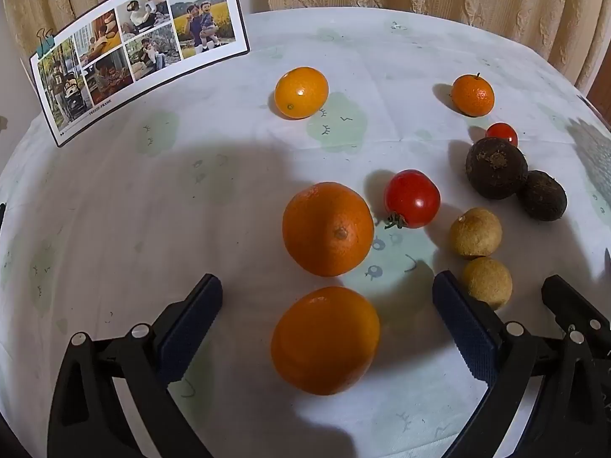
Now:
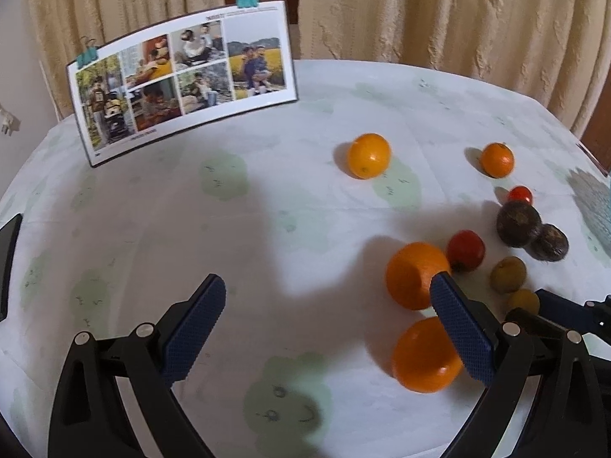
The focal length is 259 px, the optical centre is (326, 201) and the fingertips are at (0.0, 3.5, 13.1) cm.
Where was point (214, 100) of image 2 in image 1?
[162, 62]
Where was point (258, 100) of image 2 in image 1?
[207, 56]
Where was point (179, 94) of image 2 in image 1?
[129, 62]
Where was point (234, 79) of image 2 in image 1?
[180, 39]
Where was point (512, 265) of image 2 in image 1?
[478, 220]
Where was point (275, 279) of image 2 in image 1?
[177, 233]
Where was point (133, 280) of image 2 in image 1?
[71, 244]
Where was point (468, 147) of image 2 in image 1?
[439, 83]
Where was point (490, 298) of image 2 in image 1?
[450, 263]
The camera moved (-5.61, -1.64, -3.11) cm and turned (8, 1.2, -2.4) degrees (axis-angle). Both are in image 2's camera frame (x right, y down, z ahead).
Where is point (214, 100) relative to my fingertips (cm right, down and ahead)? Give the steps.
Same point in image 1: (162, 62)
Lens distortion: too large to triangulate
Estimated depth: about 27.1 cm
Right of the camera: about -13.4 cm
Down from the camera: about -12.1 cm
From the fingertips = (right, down, depth) - fingertips = (-13.4, -12.1, 27.1) - (0.0, 3.5, 13.1) = (-13.4, -15.6, 14.0) cm
Between the fingers? no
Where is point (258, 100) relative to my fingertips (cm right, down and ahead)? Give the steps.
Same point in image 1: (207, 56)
Lens distortion: too large to triangulate
Estimated depth: about 29.6 cm
Right of the camera: about -8.5 cm
Down from the camera: about -12.5 cm
From the fingertips = (right, down, depth) - fingertips = (-8.5, -12.5, 29.6) - (0.0, 3.5, 13.1) = (-8.5, -16.0, 16.5) cm
Between the fingers? no
